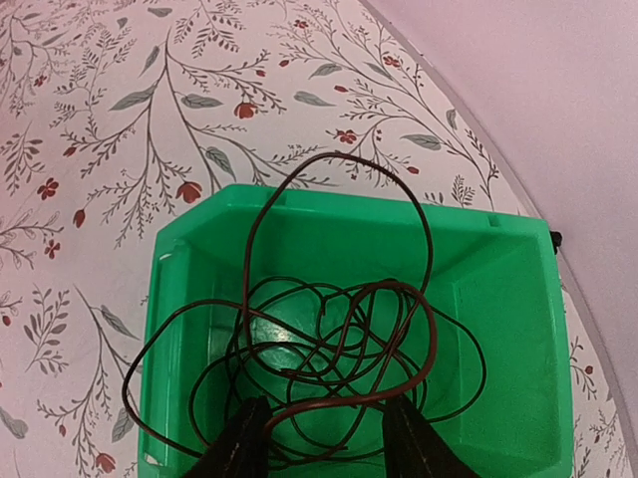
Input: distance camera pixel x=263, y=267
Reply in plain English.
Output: It's about 164 mm away.
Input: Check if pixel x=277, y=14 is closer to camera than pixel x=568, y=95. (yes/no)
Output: No.
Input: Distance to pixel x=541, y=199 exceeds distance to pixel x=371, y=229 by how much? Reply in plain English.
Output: About 134 mm.
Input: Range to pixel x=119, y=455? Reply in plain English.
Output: Somewhere near 131 mm.
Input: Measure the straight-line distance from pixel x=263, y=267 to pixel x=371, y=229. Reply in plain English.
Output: The distance is about 62 mm.
